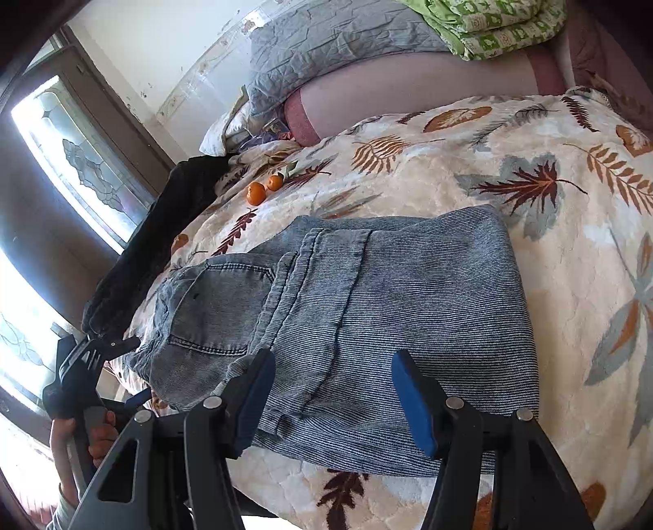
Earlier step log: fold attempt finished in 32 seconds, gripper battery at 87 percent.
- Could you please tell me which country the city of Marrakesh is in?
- Morocco
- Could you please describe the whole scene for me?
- A folded piece of grey denim clothing lies on a bed with a leaf-patterned cover, with small orange round items and a black cloth nearby. Pillows and folded fabrics are piled at the far end, and a door with decorative glass is on the left. Black gripper jaws reach in from the bottom, and a hand holds a black handle at the lower left.
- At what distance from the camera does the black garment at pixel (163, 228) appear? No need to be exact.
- Around 56cm
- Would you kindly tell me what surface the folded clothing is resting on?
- It is resting on a bed with a patterned cover.
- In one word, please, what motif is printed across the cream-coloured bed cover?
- Leaves
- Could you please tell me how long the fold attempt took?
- 32 seconds
